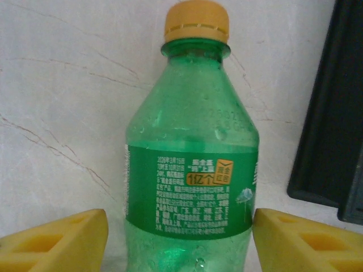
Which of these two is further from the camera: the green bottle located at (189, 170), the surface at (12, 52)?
the surface at (12, 52)
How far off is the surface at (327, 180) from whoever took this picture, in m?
0.129 meters, roughly.
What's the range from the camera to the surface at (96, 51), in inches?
The camera is 4.9 inches from the surface at (96, 51).
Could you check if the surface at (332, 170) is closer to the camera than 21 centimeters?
yep
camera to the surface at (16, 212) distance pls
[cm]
It's roughly 12.1 centimeters from the lens.
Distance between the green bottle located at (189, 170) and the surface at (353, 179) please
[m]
approx 0.094 meters
